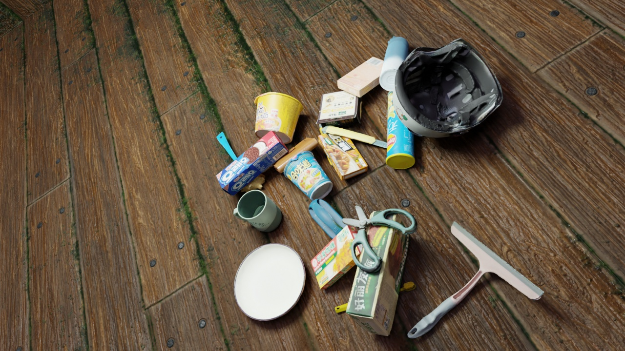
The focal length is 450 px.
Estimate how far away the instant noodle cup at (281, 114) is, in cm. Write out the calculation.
Edges: (284, 93), (284, 143)
True size across the view ≈ 14.5 cm
Size in pixels = 143 - 93 = 50 px
Depth = focal length · true size / size in pixels = 450 · 14.5 / 50 = 130.5 cm
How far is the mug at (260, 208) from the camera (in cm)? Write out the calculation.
Edges: (239, 198), (280, 223)
True size across the view ≈ 12.5 cm
Size in pixels = √((280 - 239)² + (223 - 198)²) = 48 px
Depth = focal length · true size / size in pixels = 450 · 12.5 / 48 = 117.2 cm
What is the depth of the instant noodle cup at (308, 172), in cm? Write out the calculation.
Edges: (292, 157), (324, 197)
True size across the view ≈ 13.4 cm
Size in pixels = √((324 - 292)² + (197 - 157)²) = 51 px
Depth = focal length · true size / size in pixels = 450 · 13.4 / 51 = 118.2 cm
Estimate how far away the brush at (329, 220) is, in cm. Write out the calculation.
Edges: (311, 201), (340, 231)
True size across the view ≈ 10.2 cm
Size in pixels = √((340 - 311)² + (231 - 201)²) = 42 px
Depth = focal length · true size / size in pixels = 450 · 10.2 / 42 = 109.3 cm
